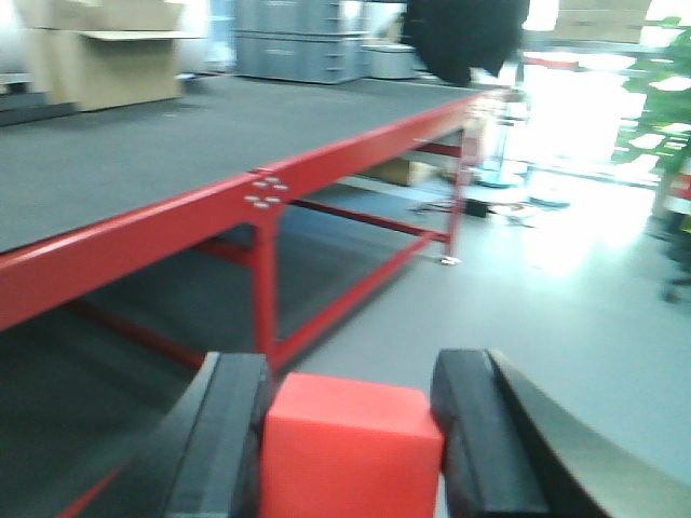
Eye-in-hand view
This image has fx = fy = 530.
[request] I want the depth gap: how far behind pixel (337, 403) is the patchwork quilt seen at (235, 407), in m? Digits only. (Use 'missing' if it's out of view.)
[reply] missing
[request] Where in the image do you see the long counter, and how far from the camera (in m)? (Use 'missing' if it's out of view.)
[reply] (129, 151), 1.21 meters
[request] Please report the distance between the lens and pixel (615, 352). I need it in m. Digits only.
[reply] 1.94
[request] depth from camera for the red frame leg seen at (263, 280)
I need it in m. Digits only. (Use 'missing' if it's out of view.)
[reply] 1.31
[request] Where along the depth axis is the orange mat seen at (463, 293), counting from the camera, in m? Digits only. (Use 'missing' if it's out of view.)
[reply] missing
